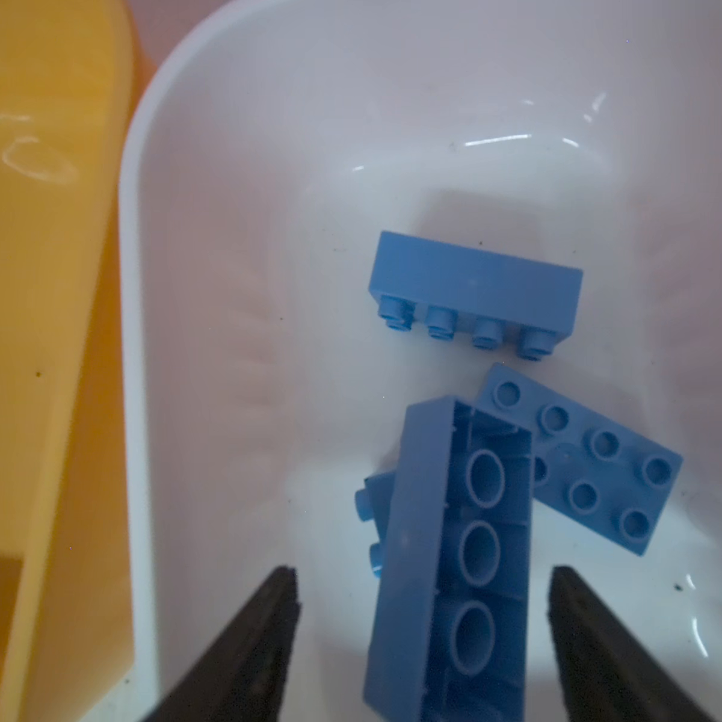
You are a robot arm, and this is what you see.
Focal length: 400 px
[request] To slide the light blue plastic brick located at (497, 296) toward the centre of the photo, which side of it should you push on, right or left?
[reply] right
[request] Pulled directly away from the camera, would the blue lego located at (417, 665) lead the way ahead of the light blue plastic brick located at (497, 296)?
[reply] no
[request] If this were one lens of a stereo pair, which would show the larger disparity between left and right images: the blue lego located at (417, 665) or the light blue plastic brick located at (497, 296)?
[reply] the blue lego
